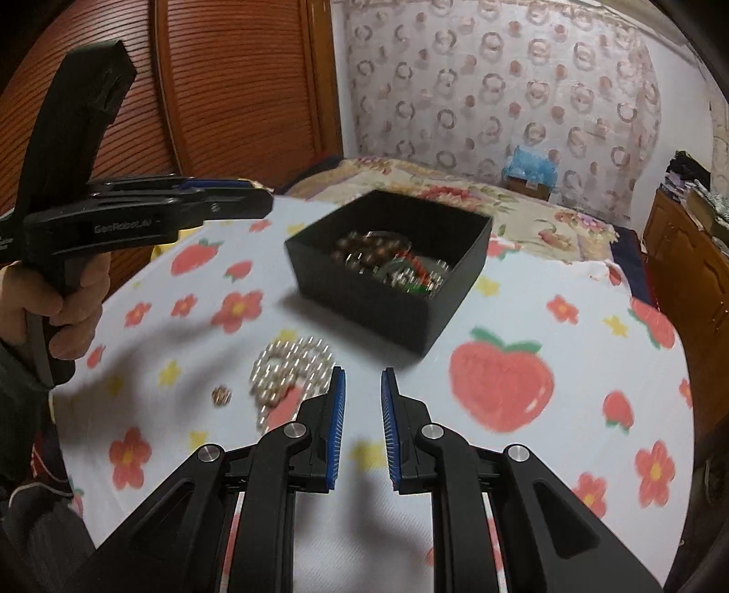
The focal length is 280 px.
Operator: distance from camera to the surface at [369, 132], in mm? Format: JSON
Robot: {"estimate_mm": 1977}
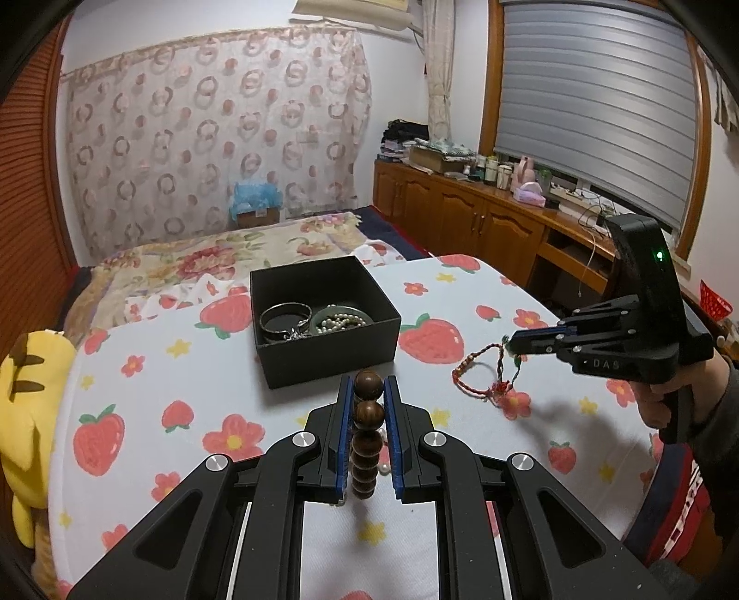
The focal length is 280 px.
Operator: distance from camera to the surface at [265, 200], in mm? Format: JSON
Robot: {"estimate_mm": 1808}
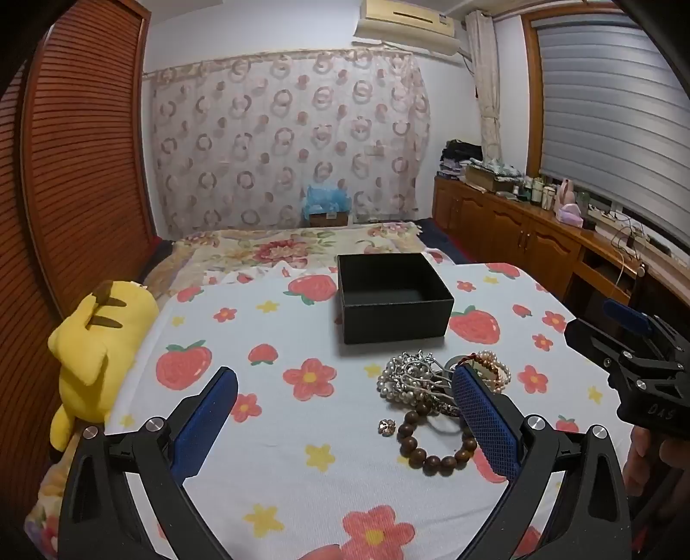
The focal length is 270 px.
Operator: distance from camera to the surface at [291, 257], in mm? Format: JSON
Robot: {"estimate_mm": 1174}
